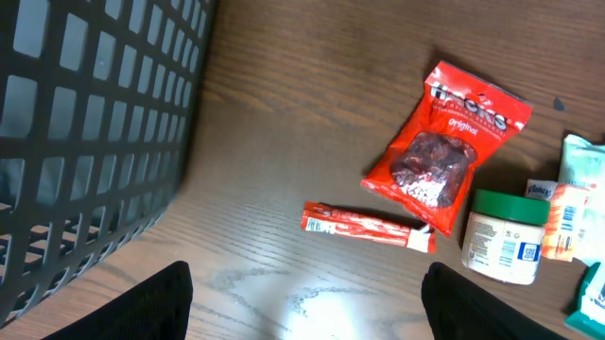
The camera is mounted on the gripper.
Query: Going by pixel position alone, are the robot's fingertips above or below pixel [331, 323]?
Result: Above.
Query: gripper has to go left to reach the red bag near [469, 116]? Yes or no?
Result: No.
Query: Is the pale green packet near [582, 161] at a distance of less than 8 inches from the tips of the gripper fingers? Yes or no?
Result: No.
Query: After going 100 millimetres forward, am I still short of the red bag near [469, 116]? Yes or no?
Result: Yes.
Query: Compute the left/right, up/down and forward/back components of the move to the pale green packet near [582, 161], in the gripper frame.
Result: Right 11.7 inches, down 2.5 inches, forward 8.8 inches.
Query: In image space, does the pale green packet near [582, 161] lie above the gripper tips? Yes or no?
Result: Yes.
